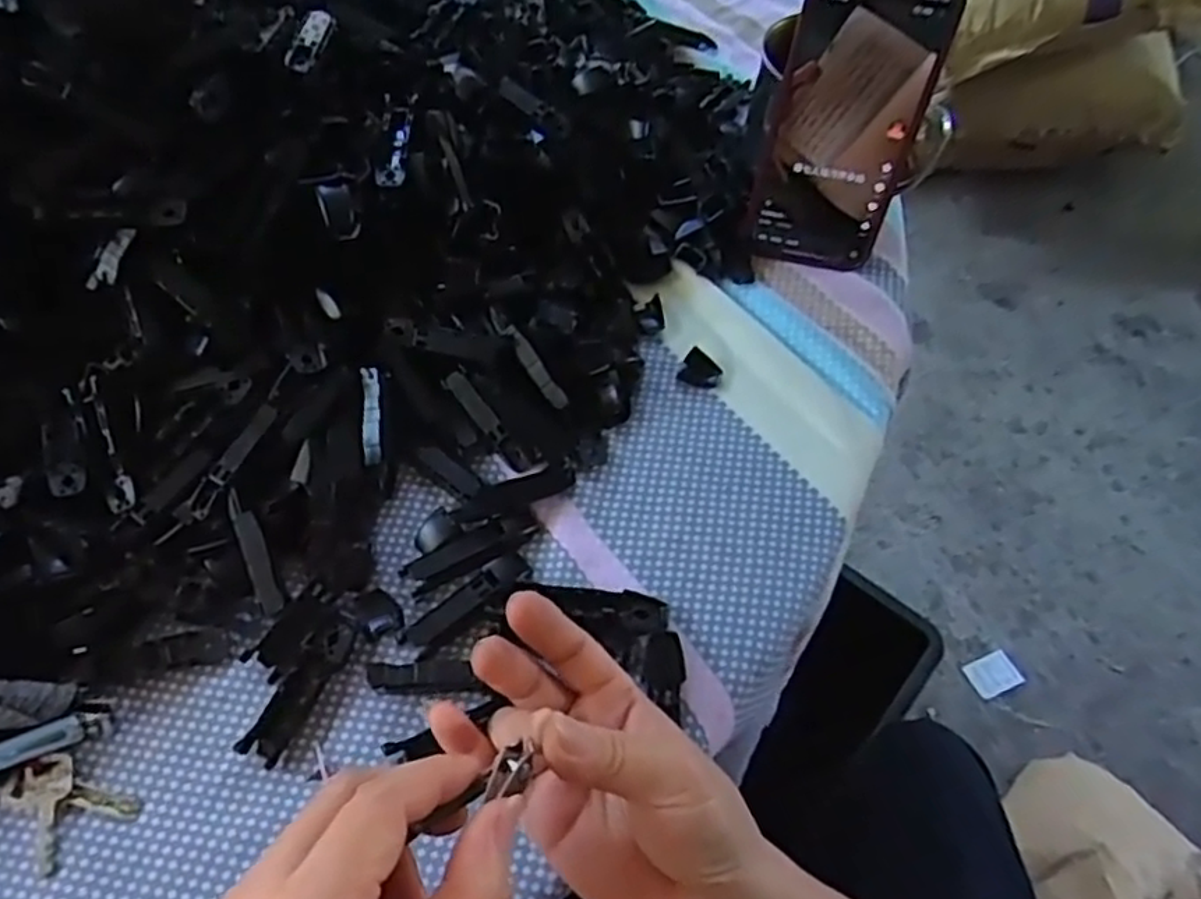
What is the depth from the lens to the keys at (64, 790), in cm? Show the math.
Edges: (36, 871), (139, 800)
Actual span parallel to the image plane: about 5.0 cm
Span in the image = sqrt((139 - 36)^2 + (871 - 800)^2) = 125 px
Focal length: about 840 px
Distance = focal length * actual span / span in the image = 840 * 5.0 / 125 = 33.6 cm
